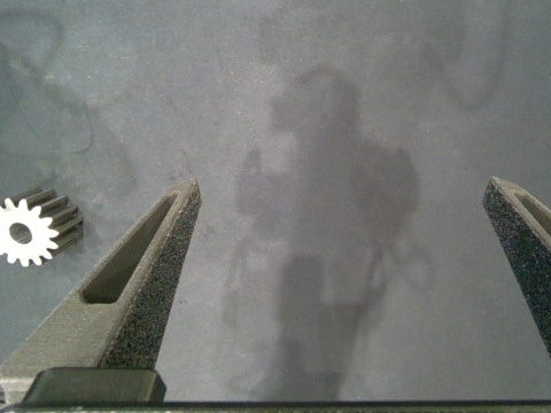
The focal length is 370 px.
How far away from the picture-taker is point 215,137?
10.53 inches

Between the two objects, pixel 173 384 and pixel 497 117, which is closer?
pixel 497 117

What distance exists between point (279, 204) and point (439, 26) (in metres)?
0.162

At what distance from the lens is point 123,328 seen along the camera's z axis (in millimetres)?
75

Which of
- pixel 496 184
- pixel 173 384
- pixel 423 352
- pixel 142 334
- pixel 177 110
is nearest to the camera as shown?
pixel 142 334

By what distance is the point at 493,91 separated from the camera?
24.1 centimetres

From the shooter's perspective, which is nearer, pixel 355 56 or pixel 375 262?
pixel 355 56

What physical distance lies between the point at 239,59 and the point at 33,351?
0.723ft

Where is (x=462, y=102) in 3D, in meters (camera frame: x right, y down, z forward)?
(0.128, -0.072, 0.245)

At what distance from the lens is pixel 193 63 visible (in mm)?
255

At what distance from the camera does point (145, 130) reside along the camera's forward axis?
0.271 metres

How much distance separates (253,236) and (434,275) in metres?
0.145

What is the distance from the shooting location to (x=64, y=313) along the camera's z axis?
0.253 feet

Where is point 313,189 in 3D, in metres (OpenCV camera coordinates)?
(0.029, -0.012, 0.272)

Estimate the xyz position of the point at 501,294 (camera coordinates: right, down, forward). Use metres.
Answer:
(0.181, 0.071, 0.283)

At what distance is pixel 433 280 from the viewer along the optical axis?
28.5 centimetres

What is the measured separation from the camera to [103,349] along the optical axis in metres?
0.070

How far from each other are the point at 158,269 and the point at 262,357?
0.253 meters

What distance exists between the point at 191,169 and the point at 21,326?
8.08 inches

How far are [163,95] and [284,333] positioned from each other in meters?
0.205

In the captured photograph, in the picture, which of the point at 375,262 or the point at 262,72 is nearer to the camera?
the point at 262,72

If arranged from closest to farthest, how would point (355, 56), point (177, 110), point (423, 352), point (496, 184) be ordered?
1. point (496, 184)
2. point (355, 56)
3. point (177, 110)
4. point (423, 352)

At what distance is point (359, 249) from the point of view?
11.12 inches
